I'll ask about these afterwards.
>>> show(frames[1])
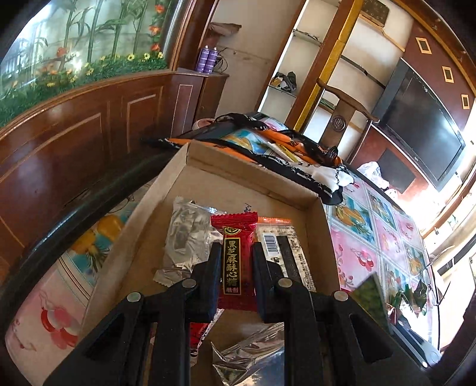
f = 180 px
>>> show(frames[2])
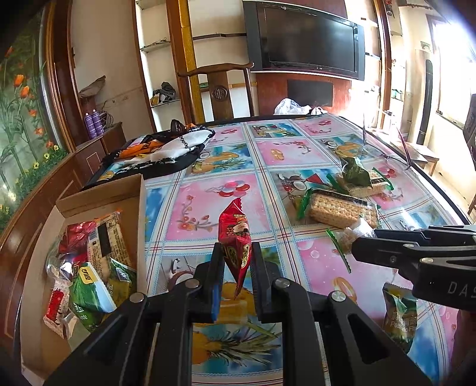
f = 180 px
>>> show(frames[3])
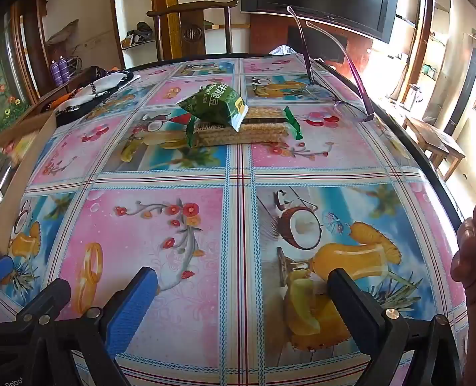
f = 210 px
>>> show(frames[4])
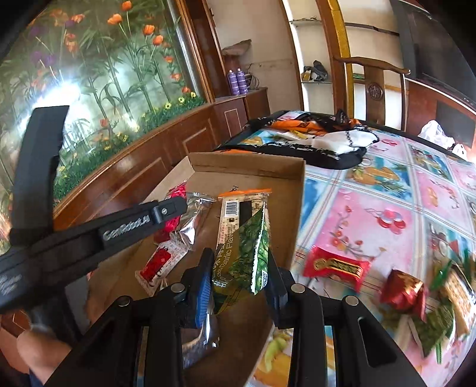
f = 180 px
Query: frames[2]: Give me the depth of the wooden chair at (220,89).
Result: 95.6 cm
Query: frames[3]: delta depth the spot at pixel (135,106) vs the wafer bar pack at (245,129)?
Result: 9.0 cm
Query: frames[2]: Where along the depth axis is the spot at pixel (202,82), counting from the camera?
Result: 126.0 cm
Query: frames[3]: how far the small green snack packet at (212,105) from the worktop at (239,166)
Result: 6.0 cm
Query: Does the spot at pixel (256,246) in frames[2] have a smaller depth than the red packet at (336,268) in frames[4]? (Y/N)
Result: Y
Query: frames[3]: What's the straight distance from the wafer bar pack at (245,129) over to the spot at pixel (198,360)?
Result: 18.1 cm
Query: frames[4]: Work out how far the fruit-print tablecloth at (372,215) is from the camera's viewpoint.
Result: 19.0 cm
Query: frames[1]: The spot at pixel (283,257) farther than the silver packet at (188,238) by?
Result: 2.3 cm
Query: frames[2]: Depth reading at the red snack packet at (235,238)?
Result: 10.1 cm
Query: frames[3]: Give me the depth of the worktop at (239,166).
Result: 17.3 cm
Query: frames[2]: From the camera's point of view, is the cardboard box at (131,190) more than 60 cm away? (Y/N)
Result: N
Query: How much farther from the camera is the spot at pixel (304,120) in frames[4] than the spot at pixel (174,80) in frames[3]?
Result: 6.0 cm
